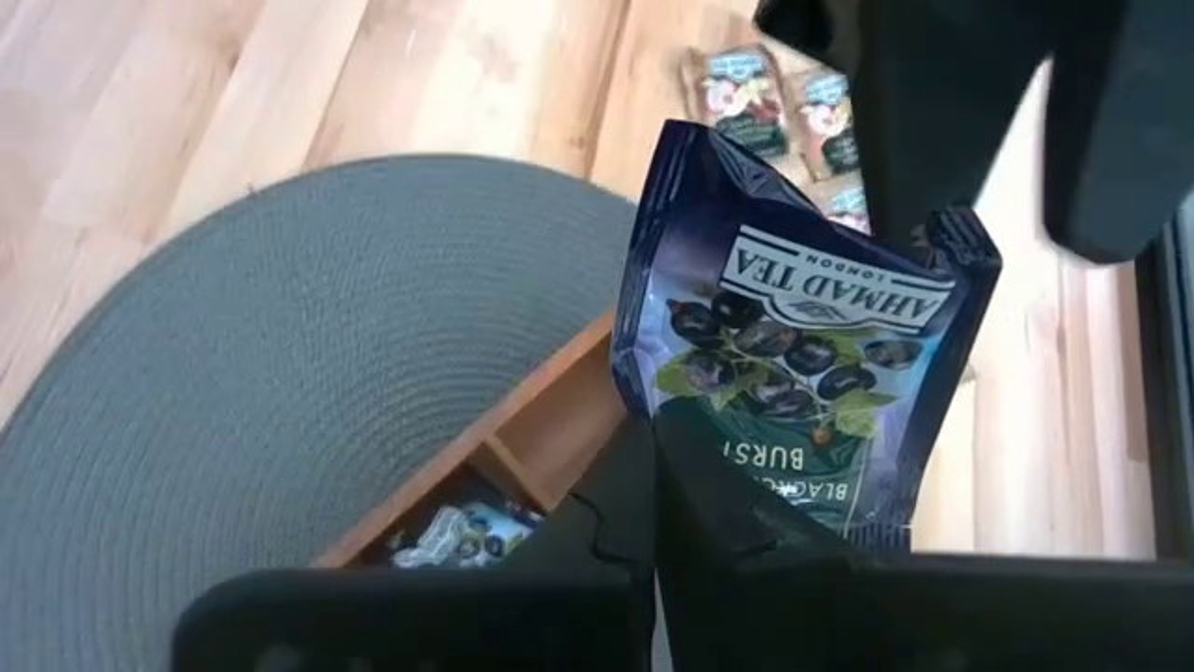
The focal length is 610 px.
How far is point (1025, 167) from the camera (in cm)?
41.7
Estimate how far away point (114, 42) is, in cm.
28.4
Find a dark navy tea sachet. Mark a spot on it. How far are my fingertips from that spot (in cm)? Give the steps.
Where the fingertips would meet: pixel (650, 443), depth ≈ 10.9 cm
Dark navy tea sachet: pixel (793, 329), depth ≈ 11.4 cm
Ahead = object depth − fingertip depth = 11.4 − 10.9 = 0.5 cm
Right of the fingertips ≈ 2.8 cm
Down from the fingertips ≈ -2.1 cm
Distance = √(ahead² + right² + down²) = √(0.5² + 2.8² + (-2.1)²) = 3.5 cm
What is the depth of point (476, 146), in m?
0.316
